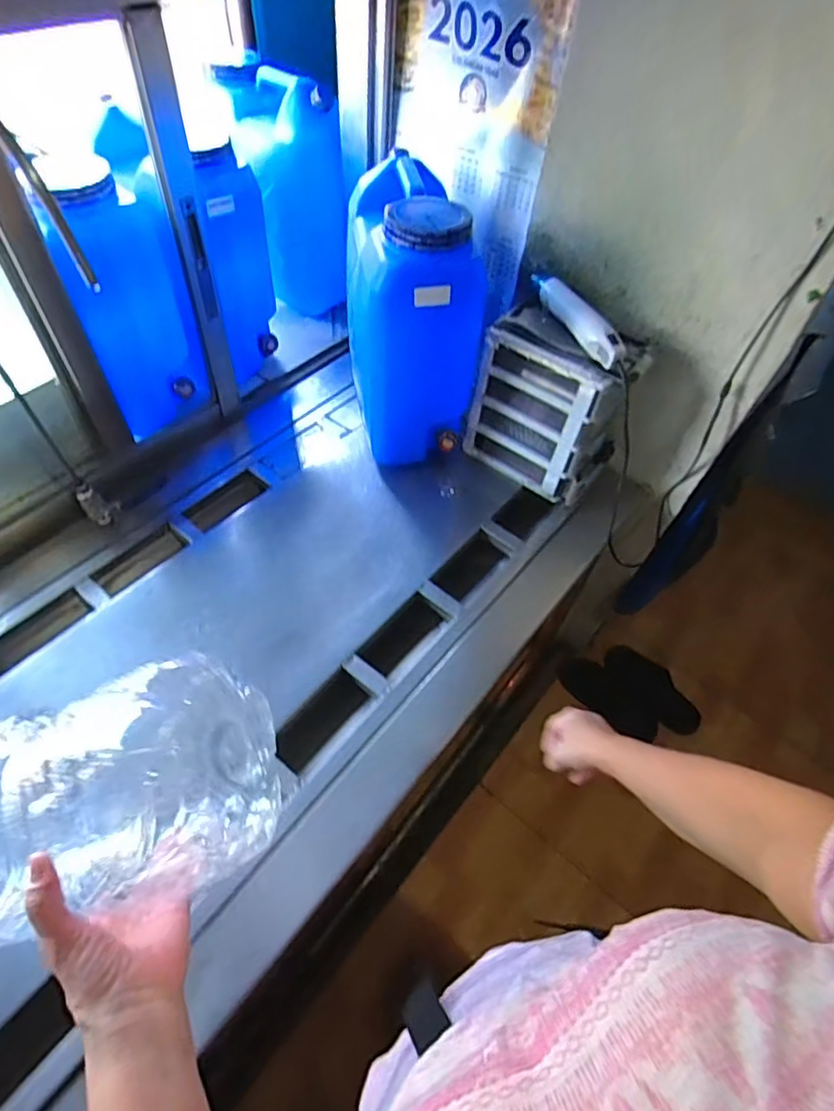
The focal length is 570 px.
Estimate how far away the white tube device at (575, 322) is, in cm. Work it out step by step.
Opposite edges: (538, 275), (620, 363)
Real size ~ 18.9 cm
Size in the image = sqrt((620 - 538)**2 + (363 - 275)**2) = 120 px
Depth = focal length * real size / size in the image = 570 * 18.9 / 120 = 89.8 cm
